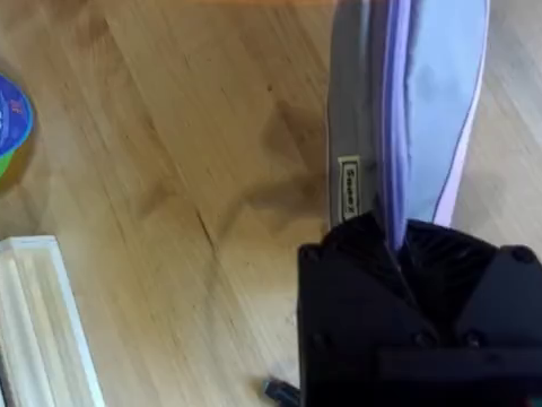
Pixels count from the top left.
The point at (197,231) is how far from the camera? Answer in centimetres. 32.0 cm.
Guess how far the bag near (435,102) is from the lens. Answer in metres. 0.166 m from the camera.
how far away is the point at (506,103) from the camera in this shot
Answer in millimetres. That's 266 mm.
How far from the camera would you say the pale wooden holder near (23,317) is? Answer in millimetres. That's 324 mm.
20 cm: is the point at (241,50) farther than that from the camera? yes
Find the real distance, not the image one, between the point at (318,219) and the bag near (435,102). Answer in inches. Roughly 5.6 in.
